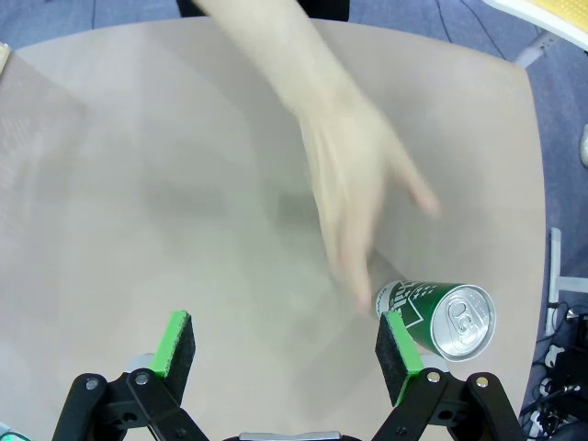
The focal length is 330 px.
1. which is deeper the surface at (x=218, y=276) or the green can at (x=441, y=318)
surface at (x=218, y=276)
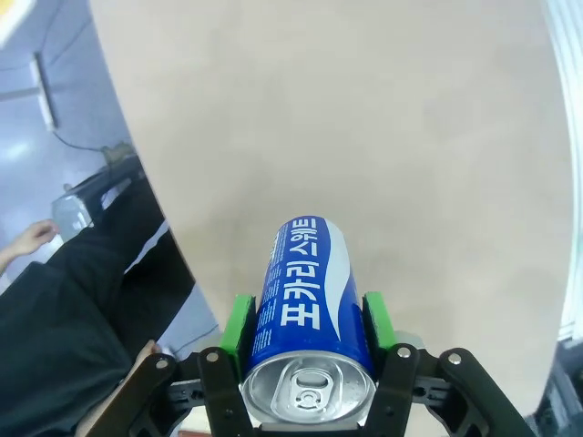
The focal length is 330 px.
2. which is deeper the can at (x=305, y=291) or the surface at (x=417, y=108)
surface at (x=417, y=108)
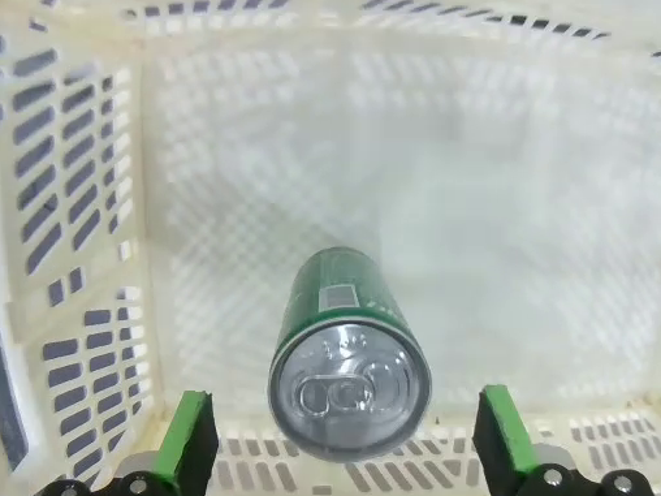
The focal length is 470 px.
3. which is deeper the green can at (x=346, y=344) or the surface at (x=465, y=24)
surface at (x=465, y=24)
